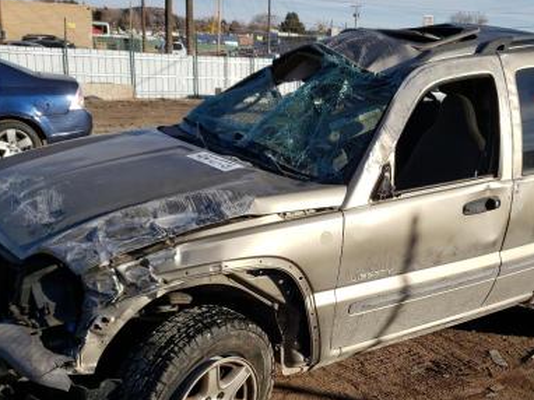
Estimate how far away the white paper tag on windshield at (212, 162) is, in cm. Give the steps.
Opposite edges: (190, 153), (242, 168)
Real size ≈ 28.0 cm
Size in pixels = sqrt((242 - 190)^2 + (168 - 153)^2) = 54 px
Focal length ≈ 690 px
Distance = focal length * real size / size in pixels = 690 * 28.0 / 54 = 357.8 cm
